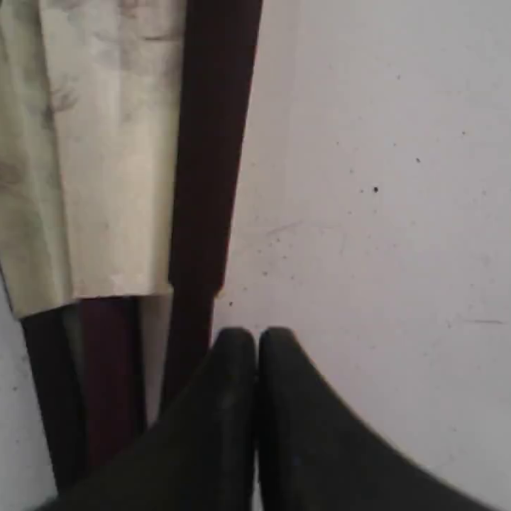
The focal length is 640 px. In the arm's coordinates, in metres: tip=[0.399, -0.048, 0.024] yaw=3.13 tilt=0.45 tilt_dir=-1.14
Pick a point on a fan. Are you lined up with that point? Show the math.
Fan: pixel (91, 178)
Spot straight below the gripper: (281, 351)
Error right in the image ~ -0.040 m
Error up in the image ~ 0.040 m
Image right, in the arm's axes = (cos(yaw), sin(yaw)) = (cos(3.13), sin(3.13)) = (-1.000, 0.012)
Image up, in the arm's axes = (-sin(yaw), cos(yaw)) = (-0.012, -1.000)
Move = error right * image right + error up * image up = -0.040 * (-1.000, 0.012) + 0.040 * (-0.012, -1.000) = (0.040, -0.040) m
New position = tip + move = (0.399, -0.048) + (0.040, -0.040) = (0.439, -0.088) m
Length of the move = sqrt(0.040**2 + (-0.040)**2) = 0.057 m
Lined up (within 0.02 m)? 0.057 >= 0.02, so no
